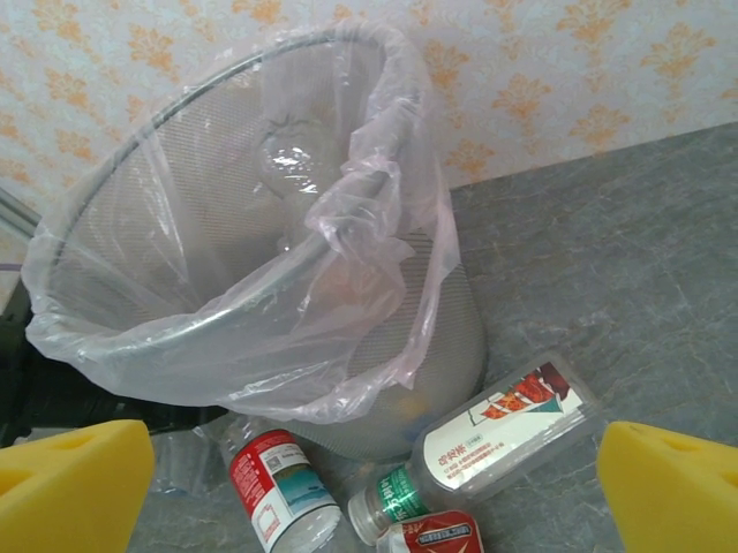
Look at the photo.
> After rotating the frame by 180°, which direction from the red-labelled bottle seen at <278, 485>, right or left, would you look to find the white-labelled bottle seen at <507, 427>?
left
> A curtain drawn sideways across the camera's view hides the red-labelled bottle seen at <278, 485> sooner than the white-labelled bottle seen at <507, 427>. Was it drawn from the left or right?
left
